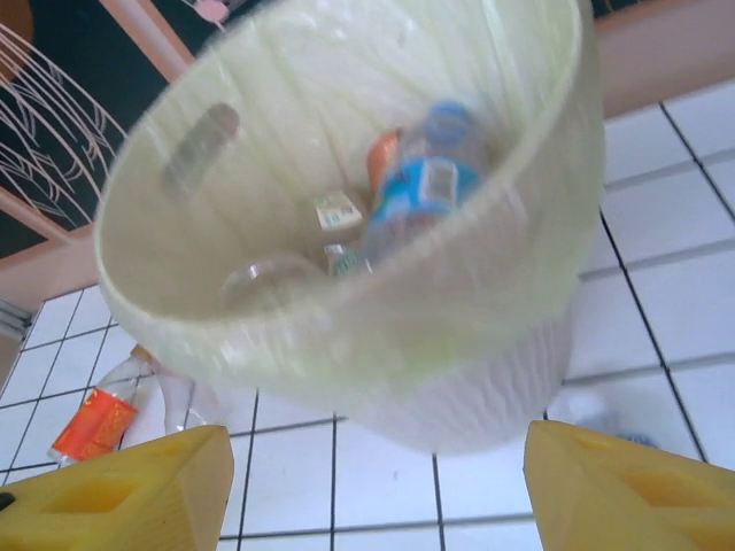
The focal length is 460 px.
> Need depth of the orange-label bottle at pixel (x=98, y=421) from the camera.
20.6 in
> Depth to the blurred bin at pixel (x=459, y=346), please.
6.9 in
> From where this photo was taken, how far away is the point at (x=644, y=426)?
13.8 in
